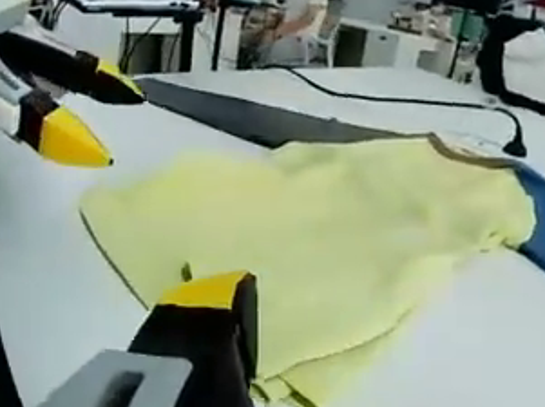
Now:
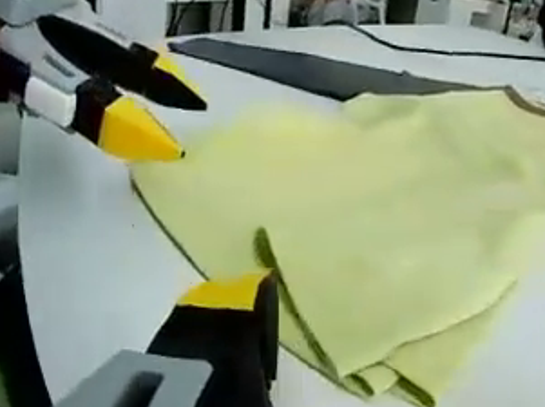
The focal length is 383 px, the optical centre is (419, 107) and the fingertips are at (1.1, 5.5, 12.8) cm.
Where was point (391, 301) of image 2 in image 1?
[293, 326]
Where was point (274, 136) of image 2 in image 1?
[206, 181]
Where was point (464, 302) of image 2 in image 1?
[357, 331]
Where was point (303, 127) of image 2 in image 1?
[234, 170]
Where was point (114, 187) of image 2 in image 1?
[67, 220]
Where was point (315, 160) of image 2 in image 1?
[241, 203]
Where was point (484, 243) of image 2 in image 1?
[382, 280]
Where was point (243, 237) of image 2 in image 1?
[174, 270]
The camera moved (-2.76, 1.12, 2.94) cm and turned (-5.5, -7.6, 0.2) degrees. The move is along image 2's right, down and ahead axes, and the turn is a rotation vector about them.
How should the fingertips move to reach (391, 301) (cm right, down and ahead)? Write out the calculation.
In image 1: (293, 326)
Lens distortion: too large to triangulate
Estimated depth ≈ 14.5 cm
Right of the camera ≈ -1.2 cm
Down from the camera ≈ 8.2 cm
Offset = (right, down, depth) - fingertips = (-1.2, 8.2, 14.5) - (1.1, 5.5, 12.8) = (-2.3, 2.7, 1.7) cm
If I closed now, would that point be between the fingertips? no
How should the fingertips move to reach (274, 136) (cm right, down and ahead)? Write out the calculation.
In image 1: (206, 181)
Lens distortion: too large to triangulate
Estimated depth ≈ 26.1 cm
Right of the camera ≈ -10.4 cm
Down from the camera ≈ 2.1 cm
Offset = (right, down, depth) - fingertips = (-10.4, 2.1, 26.1) - (1.1, 5.5, 12.8) = (-11.5, -3.4, 13.3) cm
If I closed now, would that point be between the fingertips? no
